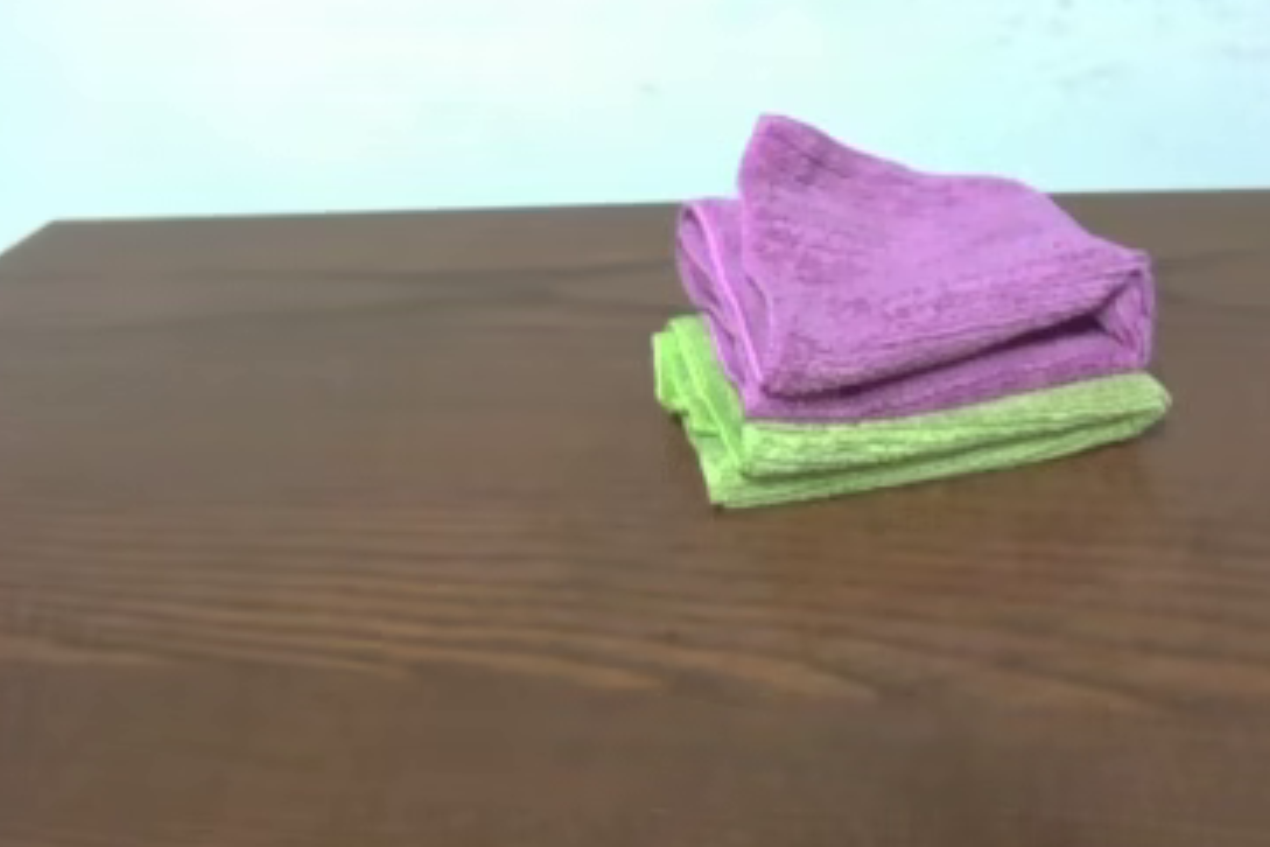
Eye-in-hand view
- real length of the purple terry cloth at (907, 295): 6 in
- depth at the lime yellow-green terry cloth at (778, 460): 15 in
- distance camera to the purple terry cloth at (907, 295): 14 in
